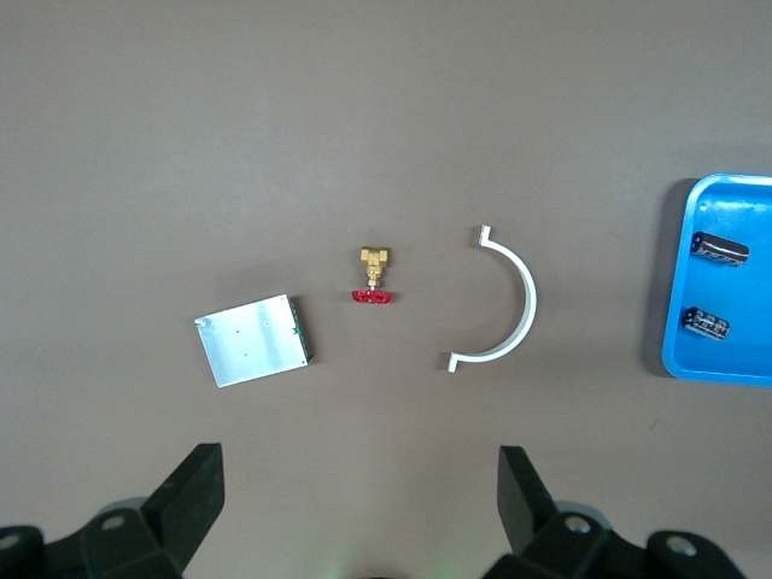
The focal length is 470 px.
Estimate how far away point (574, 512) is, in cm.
11.1
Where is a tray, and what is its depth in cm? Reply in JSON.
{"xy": [727, 205], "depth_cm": 59.5}
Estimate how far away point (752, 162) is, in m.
0.59
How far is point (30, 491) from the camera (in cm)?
70.4
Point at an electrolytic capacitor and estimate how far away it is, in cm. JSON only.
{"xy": [717, 247], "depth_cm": 57.7}
